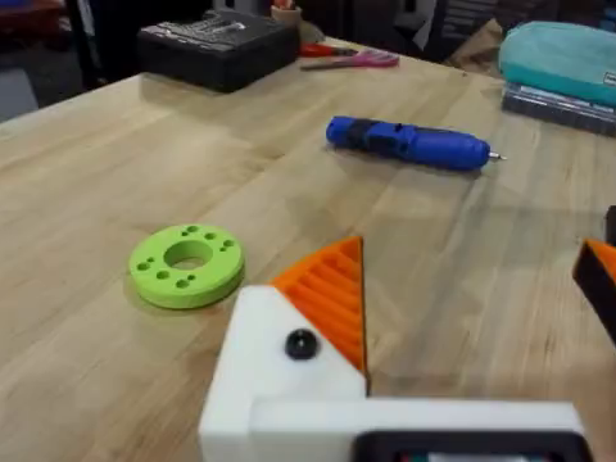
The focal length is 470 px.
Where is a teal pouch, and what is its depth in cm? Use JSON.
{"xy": [588, 63], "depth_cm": 72.5}
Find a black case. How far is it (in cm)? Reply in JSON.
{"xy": [220, 51], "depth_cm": 67.1}
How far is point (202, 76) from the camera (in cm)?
69.8
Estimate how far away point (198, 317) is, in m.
0.359
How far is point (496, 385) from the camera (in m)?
0.344
